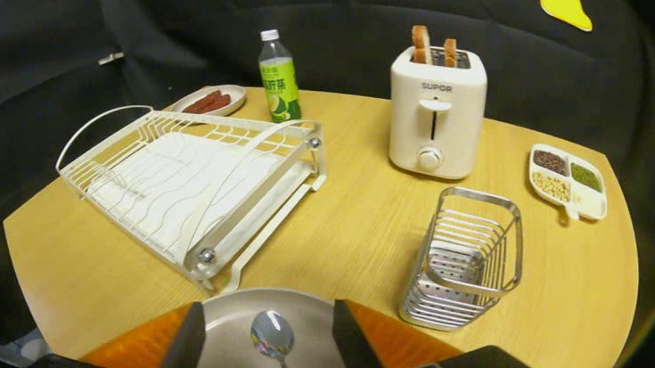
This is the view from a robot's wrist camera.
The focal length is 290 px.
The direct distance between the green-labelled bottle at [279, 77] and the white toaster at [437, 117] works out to 272 millimeters.
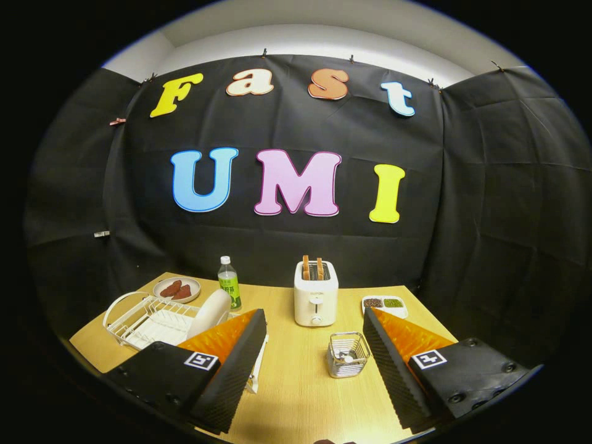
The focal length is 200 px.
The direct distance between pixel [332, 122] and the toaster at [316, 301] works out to 792 millimeters.
